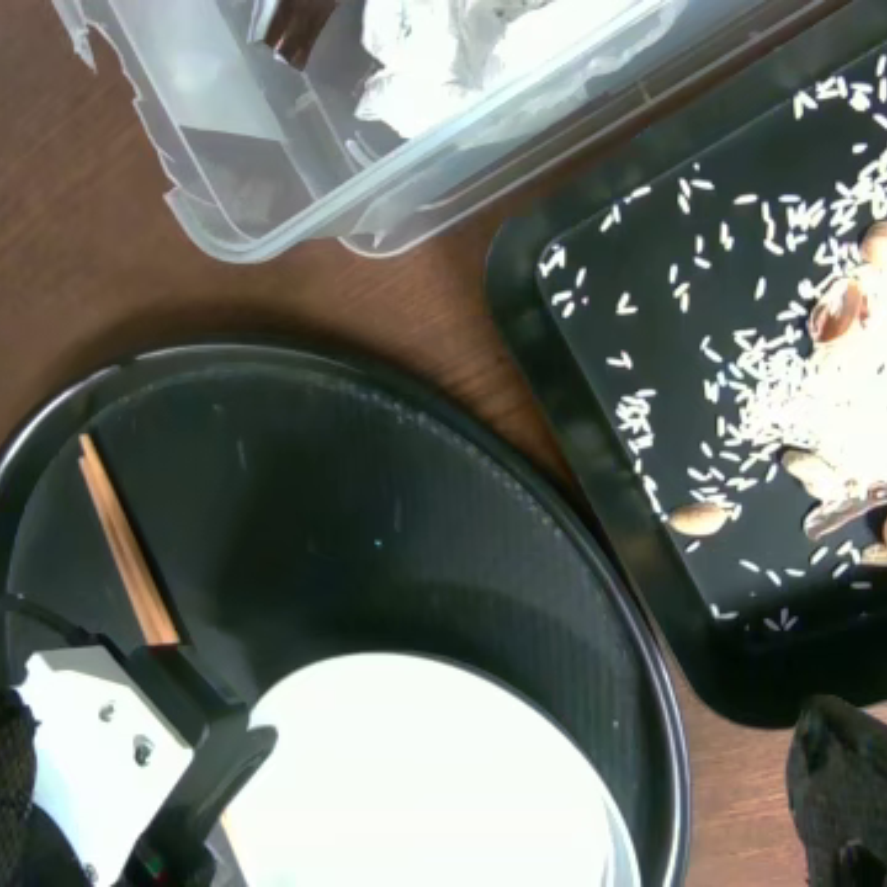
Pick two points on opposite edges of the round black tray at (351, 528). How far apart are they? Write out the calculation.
True size ≈ 30.1 cm
Edge pixels: (29, 418), (673, 693)
Apparent size = √((673 - 29)² + (693 - 418)²) = 700 px
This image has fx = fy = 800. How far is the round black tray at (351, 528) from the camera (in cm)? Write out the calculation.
Distance from the camera = focal length · true size / apparent size = 800 · 30.1 / 700 = 34.4 cm
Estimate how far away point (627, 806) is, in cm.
31.8
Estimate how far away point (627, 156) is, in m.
0.263
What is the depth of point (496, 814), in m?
0.339
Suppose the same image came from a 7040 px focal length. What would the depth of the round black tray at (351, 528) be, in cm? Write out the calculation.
Distance from the camera = focal length · true size / apparent size = 7040 · 30.1 / 700 = 302.7 cm
